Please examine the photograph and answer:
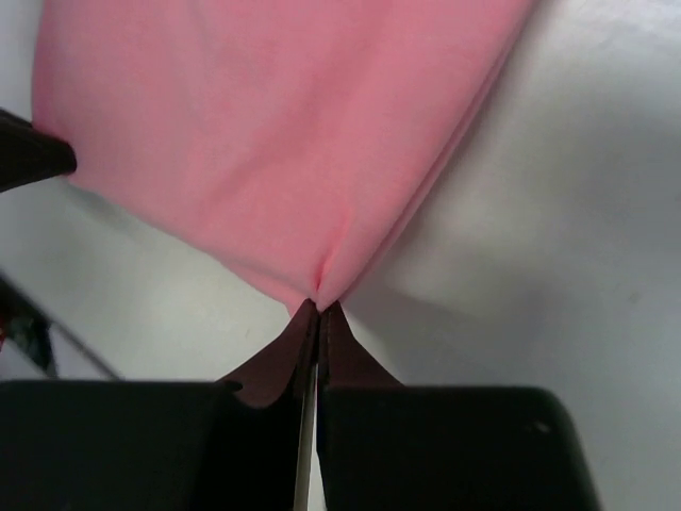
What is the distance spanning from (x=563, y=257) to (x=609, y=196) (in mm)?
22

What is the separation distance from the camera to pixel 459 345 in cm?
15.9

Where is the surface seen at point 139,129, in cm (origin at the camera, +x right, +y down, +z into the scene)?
(-9.2, -6.1, 19.0)

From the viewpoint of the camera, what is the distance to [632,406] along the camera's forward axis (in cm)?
13.3

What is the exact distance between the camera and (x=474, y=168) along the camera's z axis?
133 mm

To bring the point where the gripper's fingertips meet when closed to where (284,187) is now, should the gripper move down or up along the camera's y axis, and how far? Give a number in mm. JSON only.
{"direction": "up", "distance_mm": 45}

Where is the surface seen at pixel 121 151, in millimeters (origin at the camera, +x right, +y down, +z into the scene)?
(-105, -53, 198)

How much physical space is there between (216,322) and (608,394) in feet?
0.622

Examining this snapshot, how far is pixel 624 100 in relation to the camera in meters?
0.107

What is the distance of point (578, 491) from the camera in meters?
0.029

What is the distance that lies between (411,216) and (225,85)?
0.088m

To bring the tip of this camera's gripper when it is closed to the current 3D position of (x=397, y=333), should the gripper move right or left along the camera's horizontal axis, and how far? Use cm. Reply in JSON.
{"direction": "right", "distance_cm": 3.0}

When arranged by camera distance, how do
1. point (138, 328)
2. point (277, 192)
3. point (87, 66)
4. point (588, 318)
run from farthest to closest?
point (138, 328) → point (87, 66) → point (277, 192) → point (588, 318)

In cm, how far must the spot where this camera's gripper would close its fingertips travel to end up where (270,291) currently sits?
4.0

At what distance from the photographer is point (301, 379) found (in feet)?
0.267

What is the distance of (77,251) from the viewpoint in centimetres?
30.0

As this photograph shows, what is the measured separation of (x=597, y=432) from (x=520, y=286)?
0.058 meters

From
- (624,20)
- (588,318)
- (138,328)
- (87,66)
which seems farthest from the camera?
(138,328)

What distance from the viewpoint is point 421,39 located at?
12.0 cm

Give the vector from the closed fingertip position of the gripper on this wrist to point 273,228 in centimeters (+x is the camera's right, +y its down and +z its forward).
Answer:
(-2.1, -3.0, 2.0)

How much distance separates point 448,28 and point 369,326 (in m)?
0.114

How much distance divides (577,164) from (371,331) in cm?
10.0

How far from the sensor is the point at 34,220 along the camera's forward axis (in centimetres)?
32.0

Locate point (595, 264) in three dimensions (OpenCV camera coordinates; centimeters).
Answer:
(7.7, 0.1, 12.5)

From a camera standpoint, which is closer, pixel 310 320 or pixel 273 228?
pixel 310 320

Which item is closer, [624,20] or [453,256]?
[624,20]

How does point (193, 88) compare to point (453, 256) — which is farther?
point (193, 88)
